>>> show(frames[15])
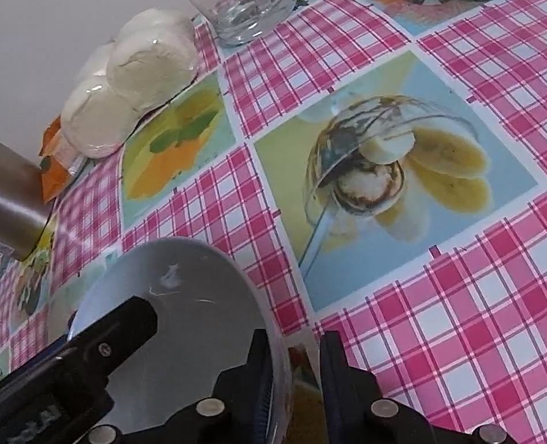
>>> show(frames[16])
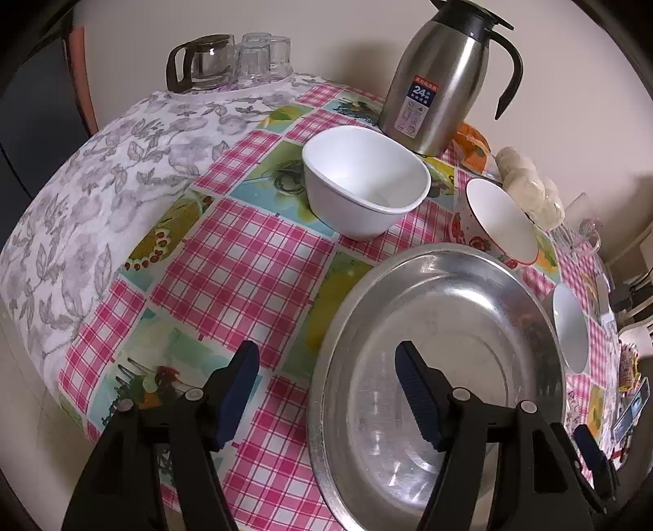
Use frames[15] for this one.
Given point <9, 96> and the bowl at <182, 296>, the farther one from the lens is point <9, 96>.
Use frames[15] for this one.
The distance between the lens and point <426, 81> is 6.8 inches.
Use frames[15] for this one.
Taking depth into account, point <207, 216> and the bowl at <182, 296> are 2.9 inches apart.
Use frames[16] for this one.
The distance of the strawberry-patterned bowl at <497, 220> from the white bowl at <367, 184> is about 6.8 inches.
